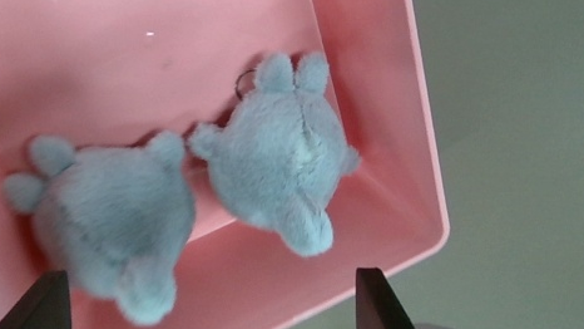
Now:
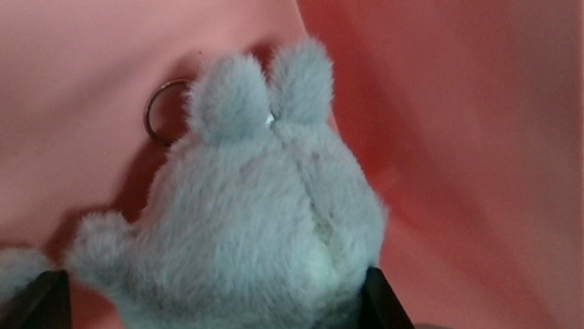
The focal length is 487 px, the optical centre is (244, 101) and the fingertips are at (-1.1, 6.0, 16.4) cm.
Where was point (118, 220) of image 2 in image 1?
[215, 126]
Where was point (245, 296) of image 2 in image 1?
[266, 154]
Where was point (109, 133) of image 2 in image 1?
[217, 88]
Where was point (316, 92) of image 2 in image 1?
[318, 78]
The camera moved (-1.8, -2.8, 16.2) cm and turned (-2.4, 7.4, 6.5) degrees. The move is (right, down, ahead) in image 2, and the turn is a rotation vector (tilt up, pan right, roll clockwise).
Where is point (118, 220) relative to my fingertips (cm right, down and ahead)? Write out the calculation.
In image 1: (215, 126)
Lens distortion: small
Corrected for the turn = (215, 126) rotated by (2.4, -7.4, -6.5) degrees = (153, 113)
Shift in y = 113 - 220 = -107 px
Pixels from centre = 113 - 101 = 12 px
Depth = (focal length * move down - pixels from centre * move ahead) / shift = (487 * (-2.8) - 12 * 16.2) / (-107) = (-1363.6 - 194.4) / (-107) = -1558 / (-107) = 14.6 cm
Right of the camera = (x - centre x) * depth / focal length = (118 - 244) * 14.6 / 487 = -3.8 cm
Down from the camera = (y - centre y) * depth / focal length = (220 - 101) * 14.6 / 487 = 3.6 cm
From the fingertips = (right, down, depth) - fingertips = (-3.8, 3.6, 14.6) - (-1.1, 6.0, 16.4) = (-2.7, -2.4, -1.8) cm
Between the fingers? no
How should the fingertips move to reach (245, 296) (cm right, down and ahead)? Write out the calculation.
In image 1: (266, 154)
Lens distortion: small
Corrected for the turn = (266, 154) rotated by (2.4, -7.4, -6.5) degrees = (208, 134)
Shift in y = 134 - 296 = -162 px
Pixels from centre = 134 - 101 = 33 px
Depth = (focal length * move down - pixels from centre * move ahead) / shift = (487 * (-2.8) - 33 * 16.2) / (-162) = (-1363.6 - 534.6) / (-162) = -1898.2 / (-162) = 11.7 cm
Right of the camera = (x - centre x) * depth / focal length = (245 - 244) * 11.7 / 487 = 0.0 cm
Down from the camera = (y - centre y) * depth / focal length = (296 - 101) * 11.7 / 487 = 4.7 cm
From the fingertips = (right, down, depth) - fingertips = (0.0, 4.7, 11.7) - (-1.1, 6.0, 16.4) = (1.1, -1.3, -4.7) cm
Between the fingers? maybe
